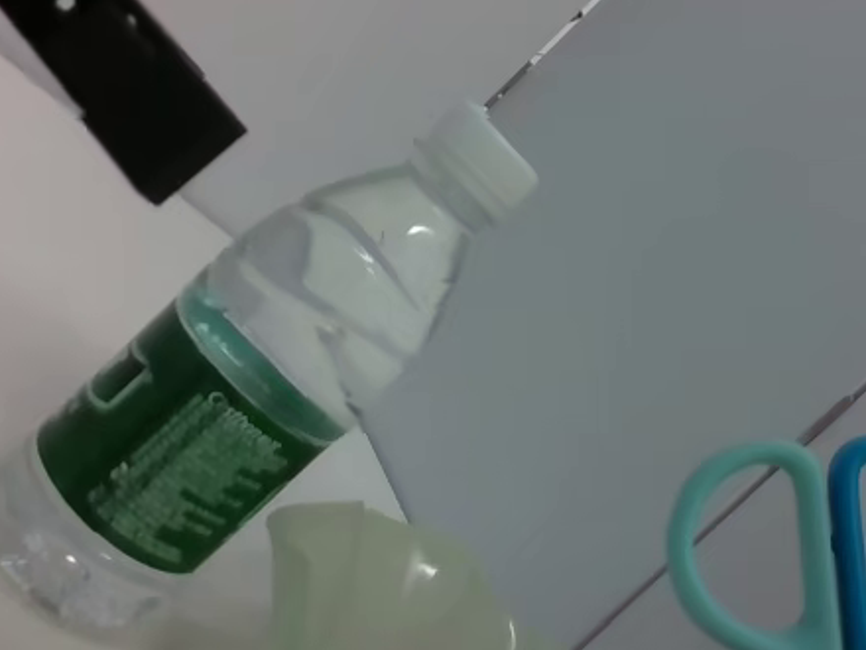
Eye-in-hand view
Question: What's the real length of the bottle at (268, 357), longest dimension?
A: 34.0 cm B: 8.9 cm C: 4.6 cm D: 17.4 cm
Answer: D

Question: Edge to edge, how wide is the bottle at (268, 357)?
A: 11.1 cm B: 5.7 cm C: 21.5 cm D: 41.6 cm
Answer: B

